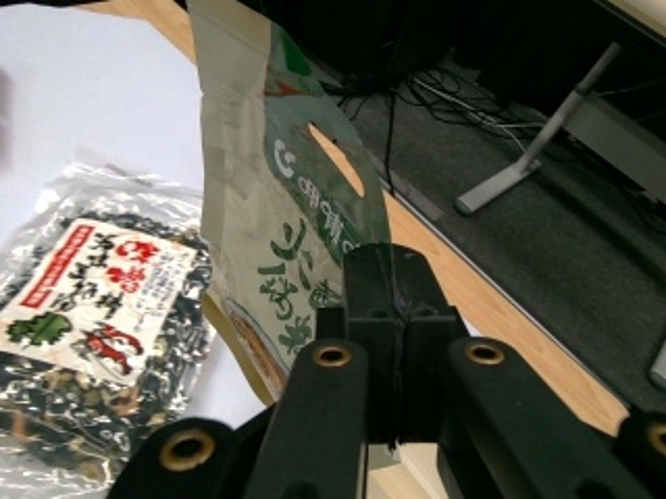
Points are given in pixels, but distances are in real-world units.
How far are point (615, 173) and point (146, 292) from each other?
2066 mm

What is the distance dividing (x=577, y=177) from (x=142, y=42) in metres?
1.798

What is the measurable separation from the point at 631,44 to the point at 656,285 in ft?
3.552

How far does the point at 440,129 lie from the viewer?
180.0 cm

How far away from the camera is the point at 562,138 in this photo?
6.240 feet

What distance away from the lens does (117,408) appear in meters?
0.289

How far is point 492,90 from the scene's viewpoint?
2053mm

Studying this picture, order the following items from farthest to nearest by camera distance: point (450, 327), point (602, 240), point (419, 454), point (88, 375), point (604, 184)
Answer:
point (604, 184) → point (602, 240) → point (419, 454) → point (88, 375) → point (450, 327)

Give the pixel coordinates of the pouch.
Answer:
(282,196)

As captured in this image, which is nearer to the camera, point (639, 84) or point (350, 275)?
point (350, 275)

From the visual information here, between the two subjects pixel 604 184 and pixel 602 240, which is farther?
pixel 604 184

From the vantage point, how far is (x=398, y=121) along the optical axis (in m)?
1.758

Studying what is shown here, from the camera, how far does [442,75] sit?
6.699 feet

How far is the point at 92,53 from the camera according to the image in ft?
1.684

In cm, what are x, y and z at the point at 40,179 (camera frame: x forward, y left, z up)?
(39.9, 25.6, 6.1)

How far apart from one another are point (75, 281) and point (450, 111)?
1.820m

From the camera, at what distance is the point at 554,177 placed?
1803 millimetres

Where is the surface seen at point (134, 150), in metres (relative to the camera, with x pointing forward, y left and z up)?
(0.445, 0.194, 0.097)
